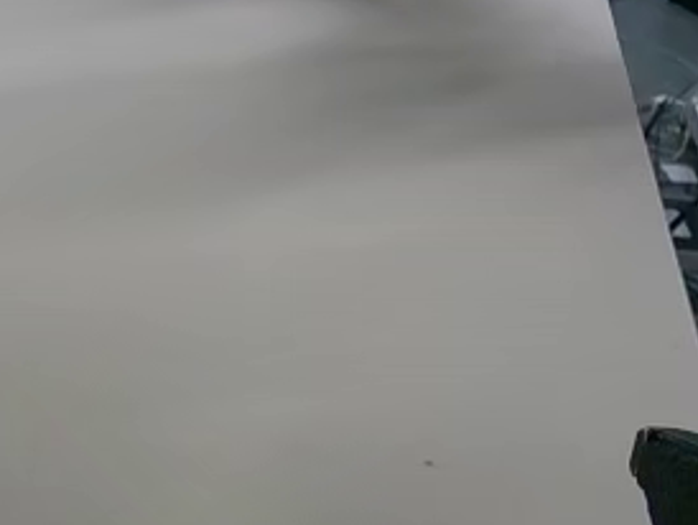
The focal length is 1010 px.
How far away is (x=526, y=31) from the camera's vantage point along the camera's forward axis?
1.293ft

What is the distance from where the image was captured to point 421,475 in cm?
18.1

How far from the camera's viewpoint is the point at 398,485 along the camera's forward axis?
0.178 metres

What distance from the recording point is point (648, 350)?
0.740ft

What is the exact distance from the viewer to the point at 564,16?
410 mm

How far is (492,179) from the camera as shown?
29.0cm

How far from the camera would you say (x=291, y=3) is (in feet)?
1.312

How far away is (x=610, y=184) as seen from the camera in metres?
0.293
